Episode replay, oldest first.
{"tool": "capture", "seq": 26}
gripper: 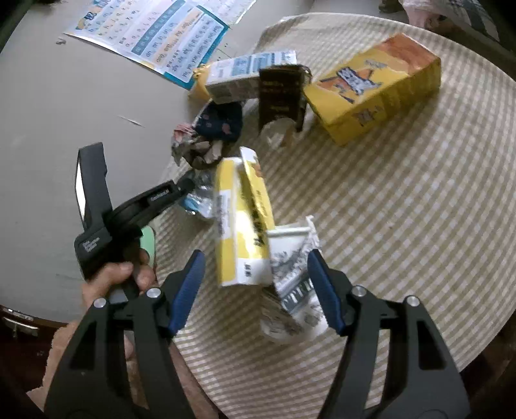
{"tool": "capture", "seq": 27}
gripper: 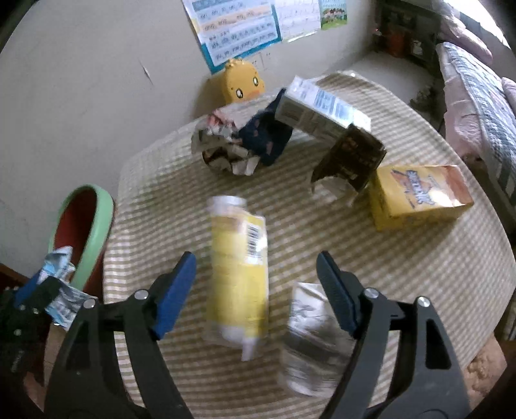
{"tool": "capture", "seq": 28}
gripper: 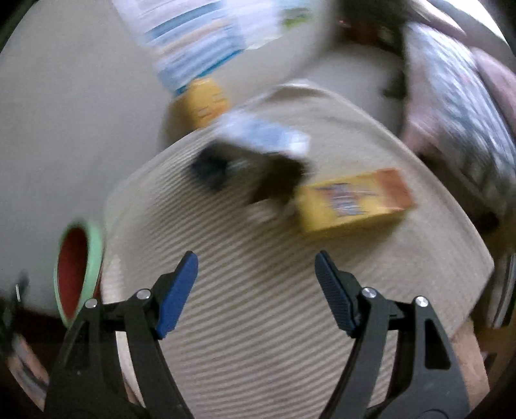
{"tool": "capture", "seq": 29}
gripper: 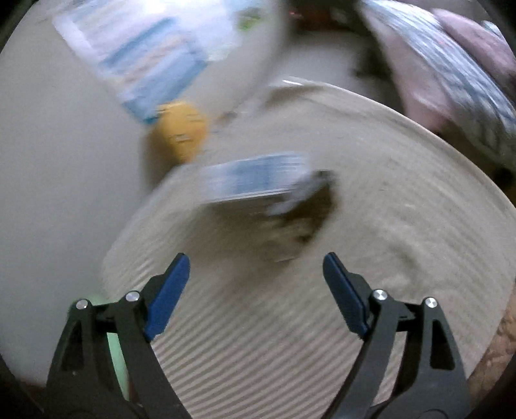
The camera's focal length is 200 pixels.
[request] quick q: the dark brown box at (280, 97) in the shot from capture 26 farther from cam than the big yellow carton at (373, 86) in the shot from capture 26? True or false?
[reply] True
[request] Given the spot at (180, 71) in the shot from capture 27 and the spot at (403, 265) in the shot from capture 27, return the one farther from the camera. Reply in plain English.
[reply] I'd go with the spot at (180, 71) in the shot from capture 27.
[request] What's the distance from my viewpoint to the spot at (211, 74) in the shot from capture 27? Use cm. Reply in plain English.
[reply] It's 57.2 cm away.
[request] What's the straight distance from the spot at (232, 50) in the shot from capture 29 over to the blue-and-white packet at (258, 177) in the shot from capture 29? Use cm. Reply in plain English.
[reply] My estimate is 98.2 cm.
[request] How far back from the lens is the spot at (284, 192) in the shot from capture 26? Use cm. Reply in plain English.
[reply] Around 19.4 cm.
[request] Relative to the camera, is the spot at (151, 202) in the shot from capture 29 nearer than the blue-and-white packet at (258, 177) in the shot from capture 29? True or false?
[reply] False
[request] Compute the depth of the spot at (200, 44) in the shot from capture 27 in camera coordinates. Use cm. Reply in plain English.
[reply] Roughly 47.3 cm.
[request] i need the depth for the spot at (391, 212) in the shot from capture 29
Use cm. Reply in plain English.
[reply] Somewhere near 16.8 cm.
